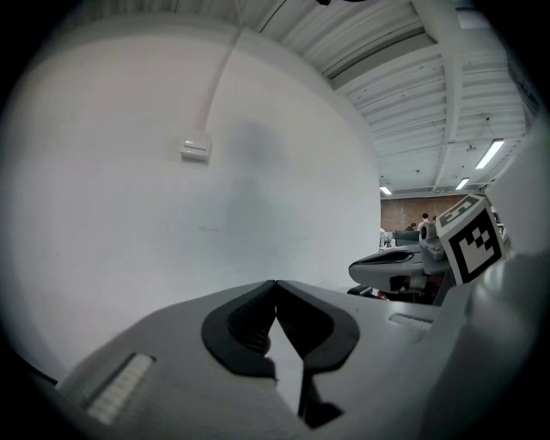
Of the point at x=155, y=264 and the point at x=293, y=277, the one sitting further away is the point at x=293, y=277.
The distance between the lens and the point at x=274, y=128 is 52.8 cm.
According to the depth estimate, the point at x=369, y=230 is 117.2 cm from the camera.
